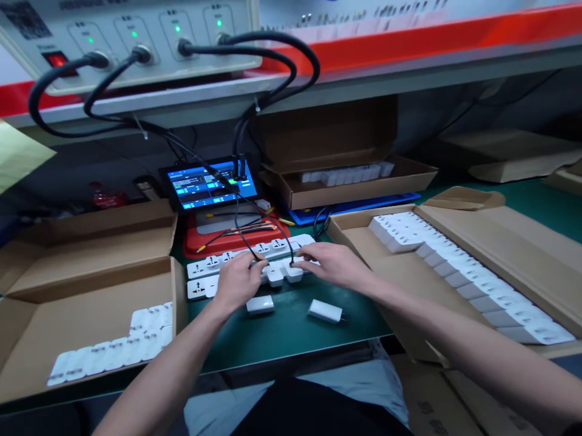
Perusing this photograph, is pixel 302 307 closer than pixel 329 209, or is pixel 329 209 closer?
pixel 302 307

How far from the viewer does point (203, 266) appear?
0.483 metres

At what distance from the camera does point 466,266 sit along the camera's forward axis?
51.4 cm

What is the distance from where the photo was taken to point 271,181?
787mm

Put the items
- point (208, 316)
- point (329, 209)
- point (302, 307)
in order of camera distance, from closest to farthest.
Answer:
point (208, 316) → point (302, 307) → point (329, 209)

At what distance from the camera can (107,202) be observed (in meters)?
0.551

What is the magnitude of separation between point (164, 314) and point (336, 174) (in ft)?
2.488

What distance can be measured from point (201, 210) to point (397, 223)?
0.612m

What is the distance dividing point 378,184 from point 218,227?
1.694ft

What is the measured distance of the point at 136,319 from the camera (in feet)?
1.158

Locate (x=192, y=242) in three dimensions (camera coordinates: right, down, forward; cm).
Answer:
(-30.2, 10.0, 54.6)

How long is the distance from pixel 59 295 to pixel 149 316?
321mm

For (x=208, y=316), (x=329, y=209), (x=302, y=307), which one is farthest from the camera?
(x=329, y=209)

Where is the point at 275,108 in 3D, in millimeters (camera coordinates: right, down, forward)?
(-27, -244, 328)

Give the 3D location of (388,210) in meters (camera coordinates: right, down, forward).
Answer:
(0.267, -0.028, 0.619)

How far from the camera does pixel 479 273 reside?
500mm

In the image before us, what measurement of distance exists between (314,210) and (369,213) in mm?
163

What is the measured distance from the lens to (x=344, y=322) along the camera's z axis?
44.8cm

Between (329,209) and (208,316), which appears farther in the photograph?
(329,209)

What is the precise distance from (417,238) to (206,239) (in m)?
0.570

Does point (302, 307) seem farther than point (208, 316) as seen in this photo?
Yes

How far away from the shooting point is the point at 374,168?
30.64 inches

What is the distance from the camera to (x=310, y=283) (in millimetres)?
493
